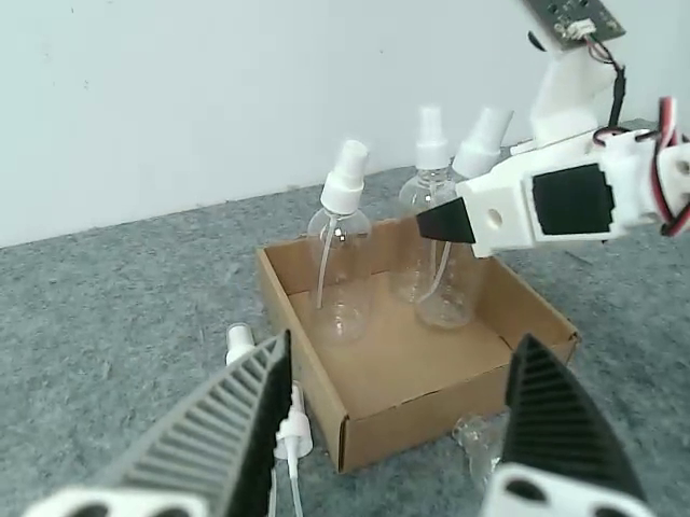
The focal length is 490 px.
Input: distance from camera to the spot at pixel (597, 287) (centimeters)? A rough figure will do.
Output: 48 cm
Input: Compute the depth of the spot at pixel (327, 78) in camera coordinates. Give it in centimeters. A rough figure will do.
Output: 56 cm
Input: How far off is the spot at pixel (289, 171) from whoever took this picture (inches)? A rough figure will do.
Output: 24 in
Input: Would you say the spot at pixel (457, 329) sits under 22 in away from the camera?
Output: yes
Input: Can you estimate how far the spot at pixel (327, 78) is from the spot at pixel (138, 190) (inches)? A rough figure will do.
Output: 10 in
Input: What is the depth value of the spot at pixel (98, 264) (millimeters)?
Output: 488 mm
